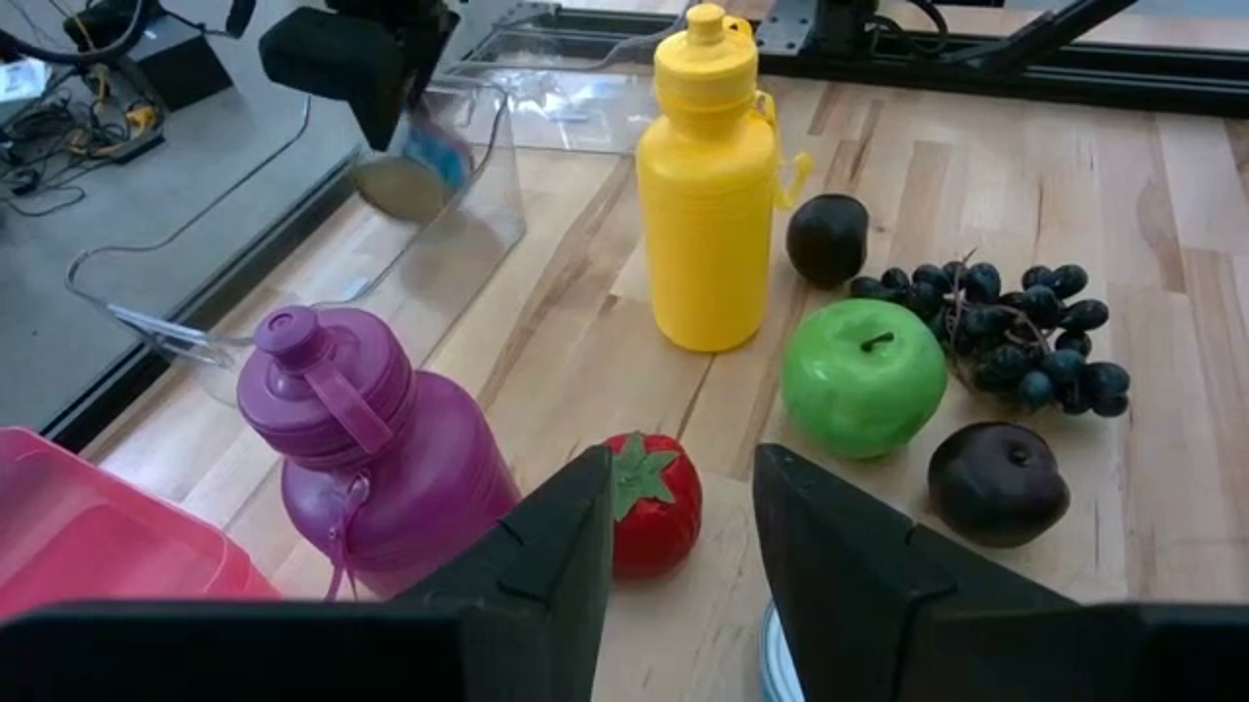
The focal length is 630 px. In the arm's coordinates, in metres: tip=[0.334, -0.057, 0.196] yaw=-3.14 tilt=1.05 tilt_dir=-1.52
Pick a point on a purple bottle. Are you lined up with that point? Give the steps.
Purple bottle: at (371, 439)
Where the gripper would land if it went straight down: below the picture
Gap right in the picture ≈ -0.085 m
Gap up in the picture ≈ 0.037 m
Picture right, in the arm's axes = (cos(yaw), sin(yaw)) = (cos(-3.14), sin(-3.14)) = (-1.000, -0.002)
Picture up, in the arm's axes = (-sin(yaw), cos(yaw)) = (0.002, -1.000)
Move = gap right × picture right + gap up × picture up = -0.085 × (-1.000, -0.002) + 0.037 × (0.002, -1.000) = (0.085, -0.037) m
Goal = tip + move = (0.334, -0.057) + (0.085, -0.037) = (0.419, -0.094) m
Distance to move = √(0.085² + (-0.037)²) = 0.093 m
Lined up (within 0.02 m)? 0.093 ≥ 0.02, so no
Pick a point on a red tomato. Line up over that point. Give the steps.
Red tomato: at (650, 502)
Where the gripper would land if it went straight down: below the picture
Gap right in the picture ≈ -0.015 m
Gap up in the picture ≈ 0.072 m
Picture right, in the arm's axes = (cos(yaw), sin(yaw)) = (cos(-3.14), sin(-3.14)) = (-1.000, -0.002)
Picture up, in the arm's axes = (-sin(yaw), cos(yaw)) = (0.002, -1.000)
Move = gap right × picture right + gap up × picture up = -0.015 × (-1.000, -0.002) + 0.072 × (0.002, -1.000) = (0.015, -0.072) m
Goal = tip + move = (0.334, -0.057) + (0.015, -0.072) = (0.349, -0.129) m
Distance to move = √(0.015² + (-0.072)²) = 0.074 m
Already lined up (within 0.02 m)? 0.074 ≥ 0.02, so no
